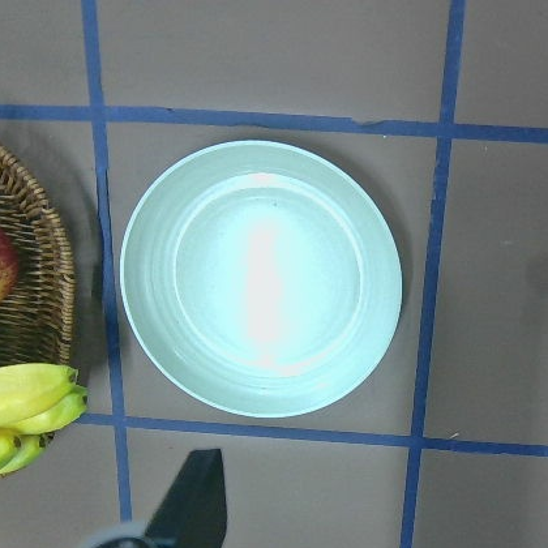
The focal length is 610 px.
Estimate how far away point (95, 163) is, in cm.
42.7
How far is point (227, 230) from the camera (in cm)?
42.9
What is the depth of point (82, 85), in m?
0.412
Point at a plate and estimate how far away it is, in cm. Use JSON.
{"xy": [261, 273], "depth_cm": 43.7}
